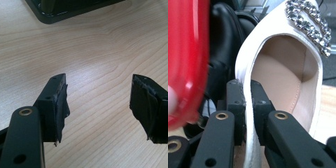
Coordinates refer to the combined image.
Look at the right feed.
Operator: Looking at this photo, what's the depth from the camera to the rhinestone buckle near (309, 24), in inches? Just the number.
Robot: 4.6
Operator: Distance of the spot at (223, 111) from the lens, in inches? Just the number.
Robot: 2.9
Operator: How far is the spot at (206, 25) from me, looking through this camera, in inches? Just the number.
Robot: 5.7
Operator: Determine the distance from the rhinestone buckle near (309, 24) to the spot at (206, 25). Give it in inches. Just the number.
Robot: 3.6
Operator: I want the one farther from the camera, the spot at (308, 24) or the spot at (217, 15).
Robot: spot at (217, 15)
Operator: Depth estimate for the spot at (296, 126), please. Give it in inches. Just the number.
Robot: 2.6
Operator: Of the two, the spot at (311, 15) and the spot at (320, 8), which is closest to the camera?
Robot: spot at (311, 15)
